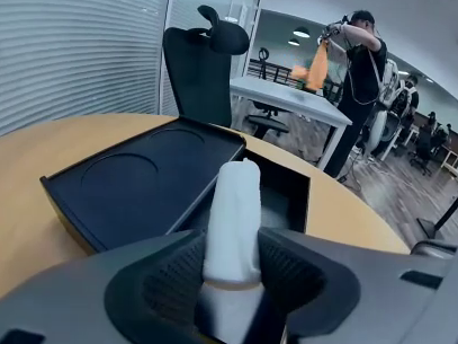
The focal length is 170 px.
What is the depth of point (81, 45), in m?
0.409
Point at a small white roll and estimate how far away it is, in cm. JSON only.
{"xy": [235, 215], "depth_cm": 10.1}
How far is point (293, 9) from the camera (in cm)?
291.2
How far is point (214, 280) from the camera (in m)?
0.081
